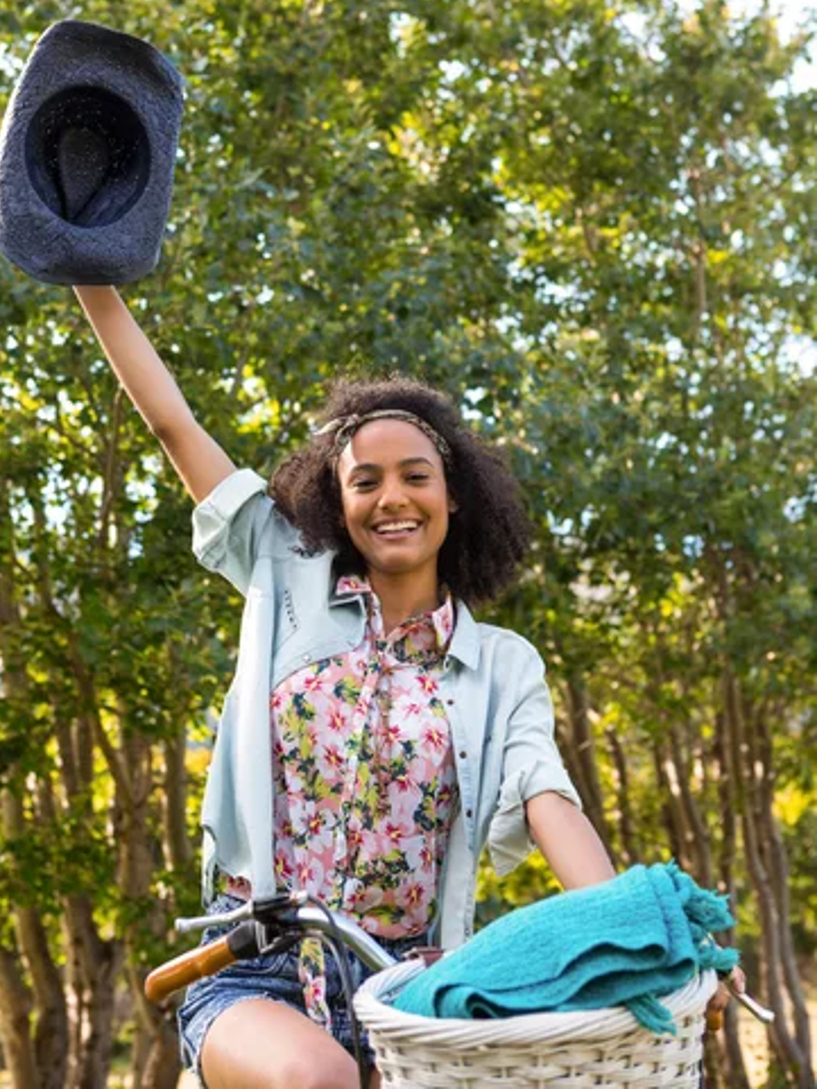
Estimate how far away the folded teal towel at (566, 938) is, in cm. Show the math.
Edge pixels: (394, 1002), (727, 901)
Actual span: about 39.1 cm
Apparent span = sqrt((727 - 394)^2 + (1002 - 901)^2) = 348 px
Focal length: about 1910 px
Distance from the camera = focal length * actual span / apparent span = 1910 * 39.1 / 348 = 214.6 cm
